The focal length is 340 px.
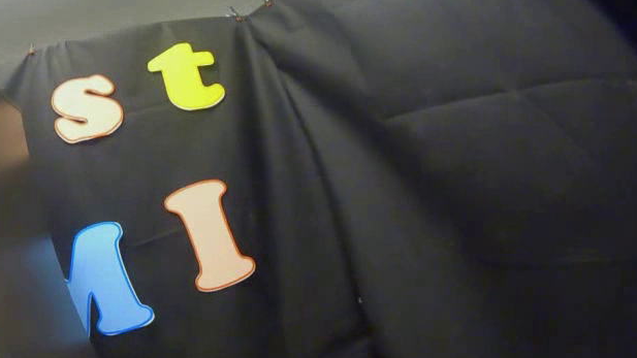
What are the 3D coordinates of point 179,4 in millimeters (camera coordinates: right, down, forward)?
(-414, -762, 995)

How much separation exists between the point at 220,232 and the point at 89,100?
0.532m

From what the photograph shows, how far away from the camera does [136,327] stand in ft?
1.945

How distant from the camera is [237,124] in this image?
89.7cm

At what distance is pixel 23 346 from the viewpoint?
0.197 m

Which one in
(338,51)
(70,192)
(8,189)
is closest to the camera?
(8,189)

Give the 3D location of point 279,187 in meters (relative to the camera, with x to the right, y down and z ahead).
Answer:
(-0.099, 0.024, 0.836)

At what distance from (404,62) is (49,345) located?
2.984 feet

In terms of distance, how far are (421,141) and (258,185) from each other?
17.04 inches

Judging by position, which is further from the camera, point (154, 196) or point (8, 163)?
point (154, 196)

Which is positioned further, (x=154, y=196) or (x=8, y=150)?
(x=154, y=196)

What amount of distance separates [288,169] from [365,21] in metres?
0.506

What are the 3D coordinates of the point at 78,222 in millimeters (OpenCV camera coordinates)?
(-533, 90, 597)

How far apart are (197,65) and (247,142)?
0.321m

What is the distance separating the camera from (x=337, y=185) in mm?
830

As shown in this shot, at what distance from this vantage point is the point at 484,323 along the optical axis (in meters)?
0.629

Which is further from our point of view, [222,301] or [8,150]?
[222,301]

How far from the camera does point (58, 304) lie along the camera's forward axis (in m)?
0.351

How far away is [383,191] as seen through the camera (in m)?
0.786

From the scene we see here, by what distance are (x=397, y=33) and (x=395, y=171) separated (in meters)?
0.385

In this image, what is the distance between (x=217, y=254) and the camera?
746 mm

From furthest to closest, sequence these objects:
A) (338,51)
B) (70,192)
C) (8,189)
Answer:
(338,51) > (70,192) > (8,189)

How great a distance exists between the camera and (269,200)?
84.0 centimetres
